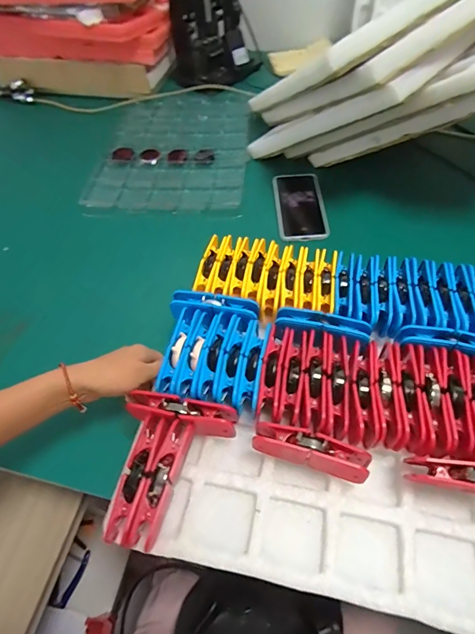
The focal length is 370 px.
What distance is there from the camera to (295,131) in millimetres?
654

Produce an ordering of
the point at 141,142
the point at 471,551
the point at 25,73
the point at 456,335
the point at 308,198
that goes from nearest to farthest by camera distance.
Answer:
the point at 471,551 < the point at 456,335 < the point at 308,198 < the point at 141,142 < the point at 25,73

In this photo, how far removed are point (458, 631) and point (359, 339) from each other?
0.261 meters

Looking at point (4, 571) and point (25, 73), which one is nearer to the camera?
point (4, 571)

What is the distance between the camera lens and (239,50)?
0.936 meters

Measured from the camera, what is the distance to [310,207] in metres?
0.647

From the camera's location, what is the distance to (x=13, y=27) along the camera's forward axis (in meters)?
0.877

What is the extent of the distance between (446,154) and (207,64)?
2.062 ft

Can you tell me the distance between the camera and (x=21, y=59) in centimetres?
92.4

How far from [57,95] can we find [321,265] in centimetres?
88.9

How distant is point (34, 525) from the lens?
474 mm

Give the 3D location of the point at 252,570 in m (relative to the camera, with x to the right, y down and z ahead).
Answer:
(0.014, 0.228, 0.329)

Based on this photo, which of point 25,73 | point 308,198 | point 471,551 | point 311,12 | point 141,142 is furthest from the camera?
point 311,12

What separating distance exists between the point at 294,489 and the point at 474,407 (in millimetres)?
193

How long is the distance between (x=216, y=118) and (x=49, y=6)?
17.64 inches

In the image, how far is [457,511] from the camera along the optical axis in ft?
1.157

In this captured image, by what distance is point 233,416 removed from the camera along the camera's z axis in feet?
1.300

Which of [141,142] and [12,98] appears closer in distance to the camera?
[141,142]

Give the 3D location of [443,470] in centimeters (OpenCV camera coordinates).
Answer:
(18.8, 14.0, 33.1)

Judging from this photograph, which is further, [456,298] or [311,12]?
[311,12]

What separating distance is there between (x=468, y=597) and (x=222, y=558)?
0.212m

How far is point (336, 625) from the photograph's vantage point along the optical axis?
44.3 centimetres

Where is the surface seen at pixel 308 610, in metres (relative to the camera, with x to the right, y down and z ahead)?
(0.085, 0.349, 0.433)
